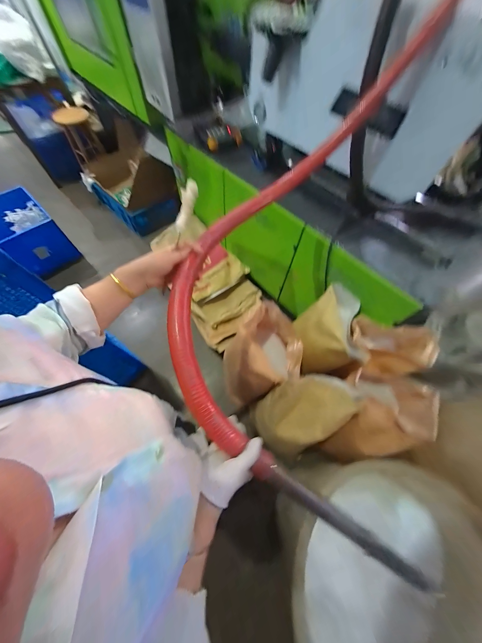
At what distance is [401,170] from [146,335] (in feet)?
6.197

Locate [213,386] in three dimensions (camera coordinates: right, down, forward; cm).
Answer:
(-19.9, 46.3, 148.7)

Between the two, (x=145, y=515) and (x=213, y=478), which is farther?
(x=213, y=478)

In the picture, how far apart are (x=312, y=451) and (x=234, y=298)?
113.2cm

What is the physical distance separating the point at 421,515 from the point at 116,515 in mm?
1099

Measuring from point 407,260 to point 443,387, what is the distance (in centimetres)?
83.1

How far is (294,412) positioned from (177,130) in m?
1.848

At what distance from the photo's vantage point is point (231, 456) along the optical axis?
0.359 metres

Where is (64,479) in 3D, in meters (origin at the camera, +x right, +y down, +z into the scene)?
(-0.140, 0.125, 0.165)

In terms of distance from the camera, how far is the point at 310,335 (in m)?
1.020

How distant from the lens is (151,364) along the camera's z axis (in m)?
1.732

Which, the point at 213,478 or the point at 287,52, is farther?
the point at 287,52

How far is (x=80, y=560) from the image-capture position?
0.131 m

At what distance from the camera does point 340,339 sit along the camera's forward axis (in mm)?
905

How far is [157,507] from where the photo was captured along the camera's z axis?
0.689 ft

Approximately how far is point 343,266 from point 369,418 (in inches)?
30.08

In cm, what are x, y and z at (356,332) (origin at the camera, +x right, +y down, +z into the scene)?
(55.2, 5.2, 99.3)

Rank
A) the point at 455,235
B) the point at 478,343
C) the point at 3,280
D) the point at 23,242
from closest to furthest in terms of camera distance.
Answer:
the point at 3,280, the point at 455,235, the point at 478,343, the point at 23,242

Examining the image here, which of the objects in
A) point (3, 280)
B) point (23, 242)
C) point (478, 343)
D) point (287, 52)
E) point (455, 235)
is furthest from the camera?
point (23, 242)

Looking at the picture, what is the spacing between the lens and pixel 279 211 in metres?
1.331

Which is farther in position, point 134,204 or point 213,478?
point 134,204

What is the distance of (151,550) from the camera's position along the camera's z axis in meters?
0.189

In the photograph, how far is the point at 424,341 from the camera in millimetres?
961
